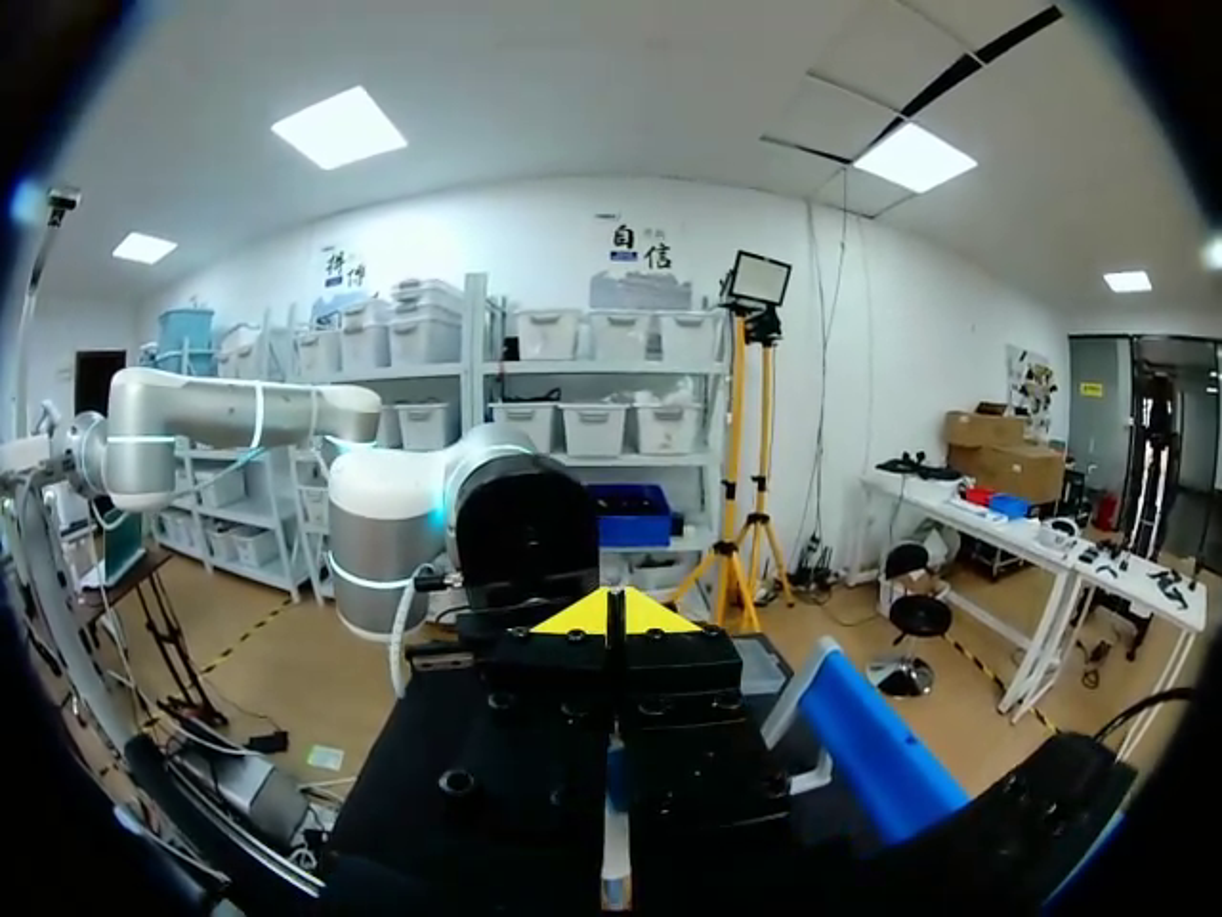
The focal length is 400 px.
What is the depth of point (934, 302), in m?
2.341
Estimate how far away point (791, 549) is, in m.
2.486
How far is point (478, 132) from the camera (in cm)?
154.0
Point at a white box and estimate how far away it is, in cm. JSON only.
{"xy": [592, 425], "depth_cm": 170.5}
